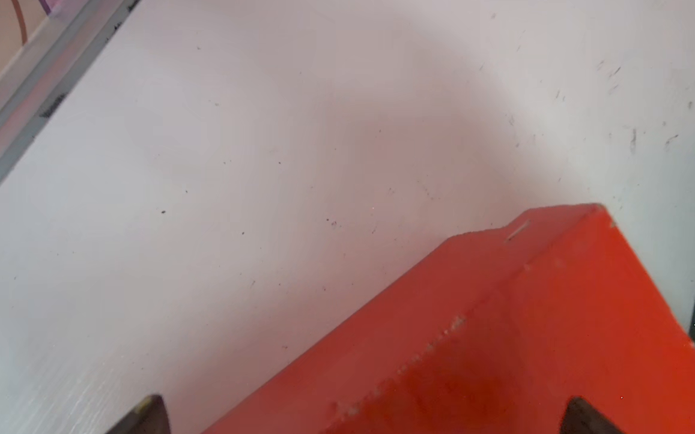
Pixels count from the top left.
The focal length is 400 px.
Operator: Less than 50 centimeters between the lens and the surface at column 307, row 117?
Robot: Yes.
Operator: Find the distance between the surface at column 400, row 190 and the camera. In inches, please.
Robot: Close to 9.5 inches.
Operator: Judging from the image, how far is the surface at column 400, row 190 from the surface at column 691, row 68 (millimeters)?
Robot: Estimated: 228 millimeters.
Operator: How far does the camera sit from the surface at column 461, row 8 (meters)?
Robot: It's 0.258 meters away.
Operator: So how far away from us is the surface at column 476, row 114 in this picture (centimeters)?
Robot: That's 25.2 centimeters.
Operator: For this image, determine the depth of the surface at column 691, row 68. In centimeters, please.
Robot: Roughly 27.3 centimeters.
